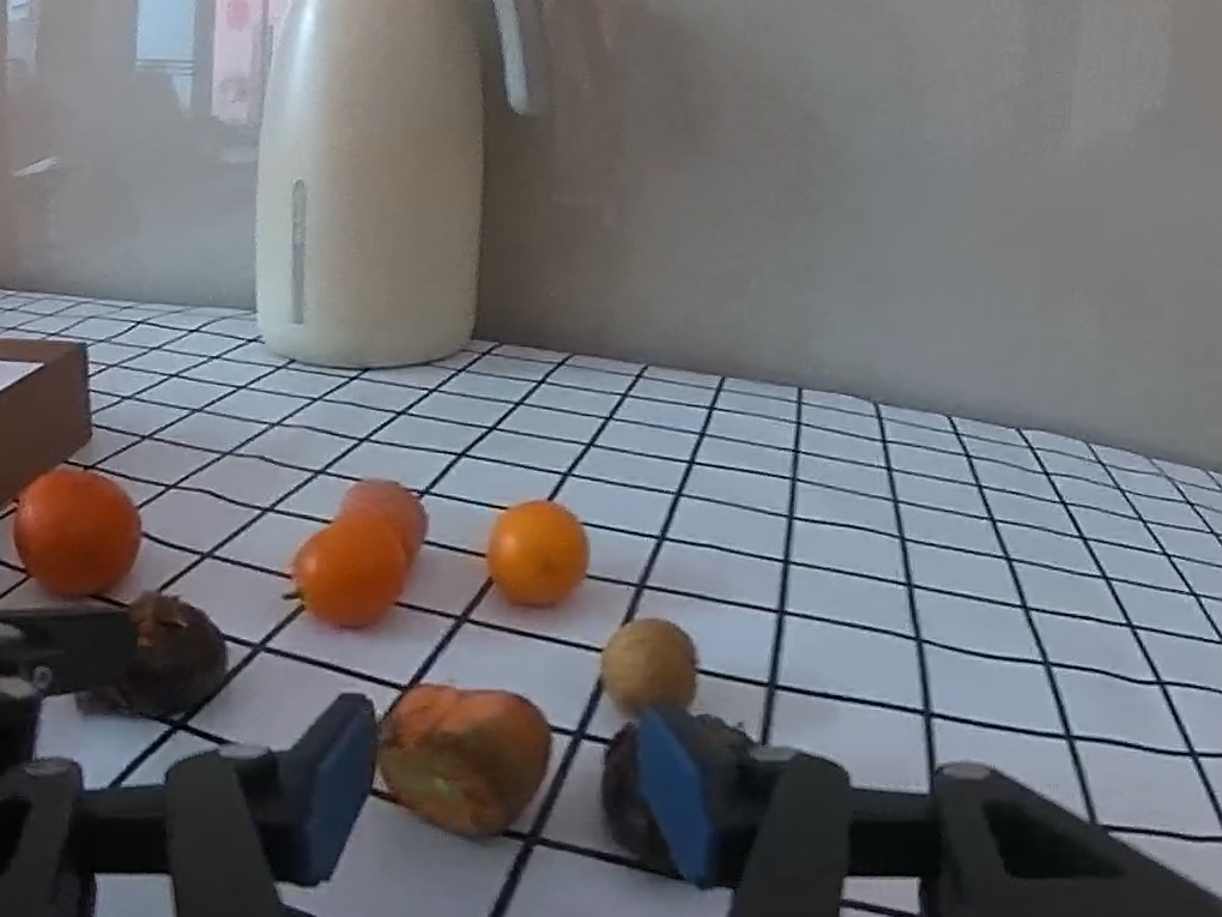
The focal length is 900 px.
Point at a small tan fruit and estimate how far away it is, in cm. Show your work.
Position in the image: (649, 664)
Edge pixels: (602, 667), (696, 667)
Size in the image = 696 − 602 = 94 px
Real size ≈ 2.4 cm
Distance = focal length × real size ÷ size in the image = 900 × 2.4 ÷ 94 = 23.0 cm
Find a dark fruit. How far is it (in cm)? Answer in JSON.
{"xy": [176, 670], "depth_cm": 21.4}
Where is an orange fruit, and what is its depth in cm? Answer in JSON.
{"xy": [77, 524], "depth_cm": 25.2}
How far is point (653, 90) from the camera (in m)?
0.50
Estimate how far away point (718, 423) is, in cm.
45.3
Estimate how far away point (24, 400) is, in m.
0.32
